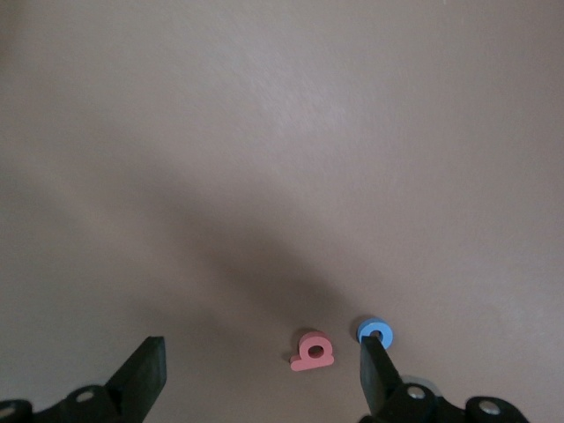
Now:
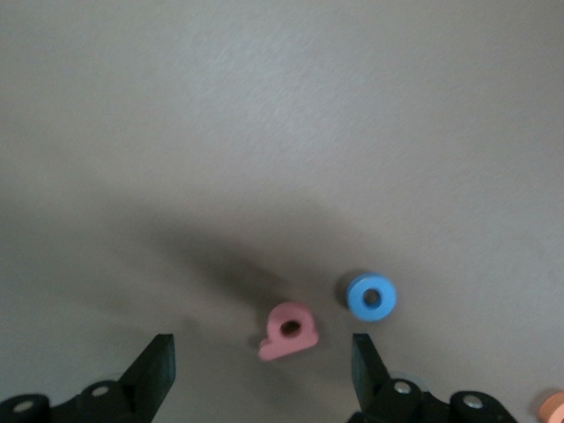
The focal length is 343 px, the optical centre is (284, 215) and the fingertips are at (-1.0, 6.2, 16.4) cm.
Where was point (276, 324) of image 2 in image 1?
[305, 346]
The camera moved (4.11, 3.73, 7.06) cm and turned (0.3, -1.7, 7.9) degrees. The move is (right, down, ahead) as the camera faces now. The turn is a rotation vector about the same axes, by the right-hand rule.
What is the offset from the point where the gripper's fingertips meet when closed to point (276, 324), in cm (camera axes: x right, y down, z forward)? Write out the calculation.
Match in image 1: (305, 346)
Lens distortion: small
Without the rotation = (305, 346) rotated by (-0.3, 1.7, -7.9) degrees = (333, 344)
Parallax in x = 333 - 276 = 57 px
Pixels from centre = 333 - 284 = 49 px
Depth = (focal length × move right - pixels from centre × move ahead) / parallax = (343 × 4.11 - 49 × 7.06) / 57 = (1409.73 - 345.94) / 57 = 1063.79 / 57 = 18.7 cm
Right of the camera = (x - centre x) × depth / focal length = (276 - 284) × 18.7 / 343 = -0.4 cm
Down from the camera = (y - centre y) × depth / focal length = (324 - 215) × 18.7 / 343 = 5.9 cm
Offset = (right, down, depth) - fingertips = (-0.4, 5.9, 18.7) - (-1.0, 6.2, 16.4) = (0.6, -0.3, 2.3) cm
Between the fingers? no
